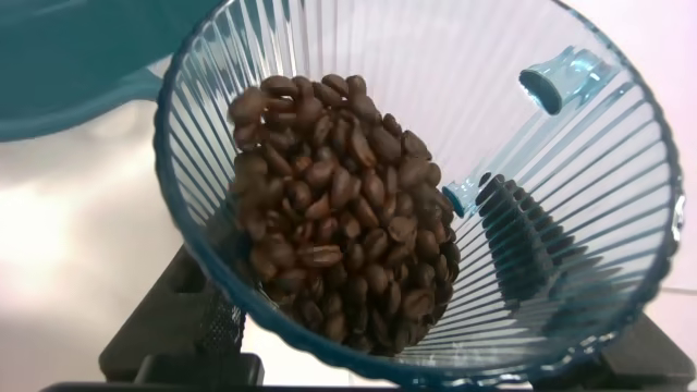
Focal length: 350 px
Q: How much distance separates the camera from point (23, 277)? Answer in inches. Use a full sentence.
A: Seen from the camera, point (23, 277) lies at a depth of 6.2 in.
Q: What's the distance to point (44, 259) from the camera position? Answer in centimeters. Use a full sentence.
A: Along the camera's viewing axis, point (44, 259) is 16.3 cm out.
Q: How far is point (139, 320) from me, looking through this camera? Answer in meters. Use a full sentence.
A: Point (139, 320) is at a depth of 0.070 m.
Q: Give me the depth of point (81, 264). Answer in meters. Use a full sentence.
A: The estimated depth of point (81, 264) from the camera is 0.179 m.
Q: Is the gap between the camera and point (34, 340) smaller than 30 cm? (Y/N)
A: Y
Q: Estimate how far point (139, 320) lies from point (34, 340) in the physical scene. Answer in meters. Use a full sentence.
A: Point (34, 340) and point (139, 320) are 0.143 m apart.
